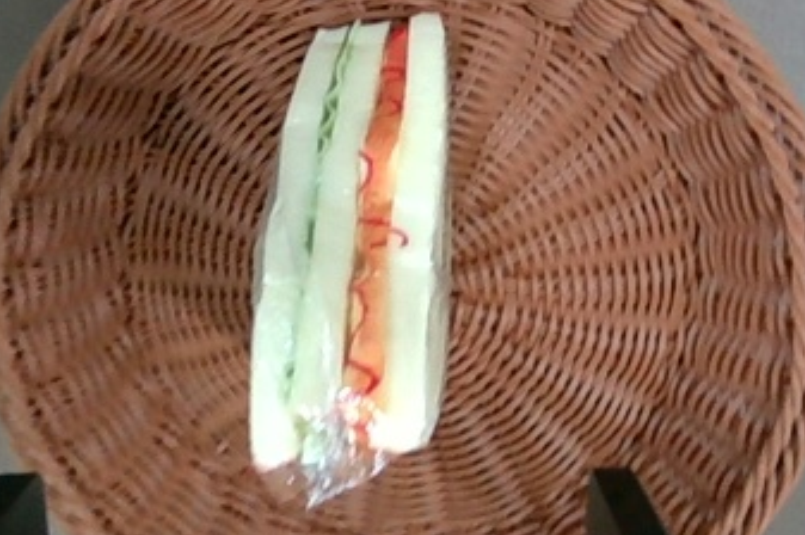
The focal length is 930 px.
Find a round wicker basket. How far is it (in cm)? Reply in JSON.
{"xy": [622, 311], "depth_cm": 34.7}
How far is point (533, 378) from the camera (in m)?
0.352
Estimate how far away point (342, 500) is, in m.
0.367
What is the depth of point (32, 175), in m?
0.314
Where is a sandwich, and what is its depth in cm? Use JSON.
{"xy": [354, 249], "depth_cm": 26.8}
